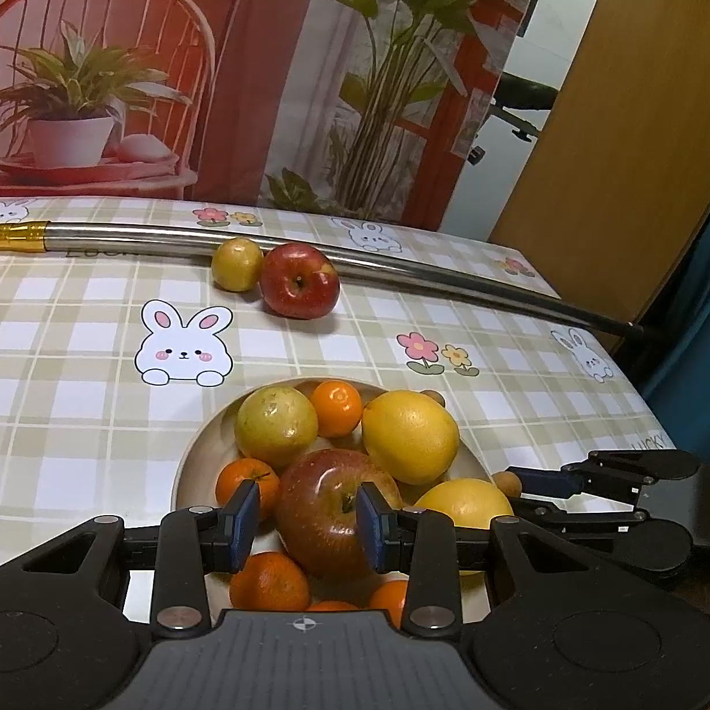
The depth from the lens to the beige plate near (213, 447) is 23.5 cm.
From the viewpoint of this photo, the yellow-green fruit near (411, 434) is 22.3 cm away.
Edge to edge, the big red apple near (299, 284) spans 6.3 cm.
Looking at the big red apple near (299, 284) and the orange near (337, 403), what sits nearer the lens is the orange.
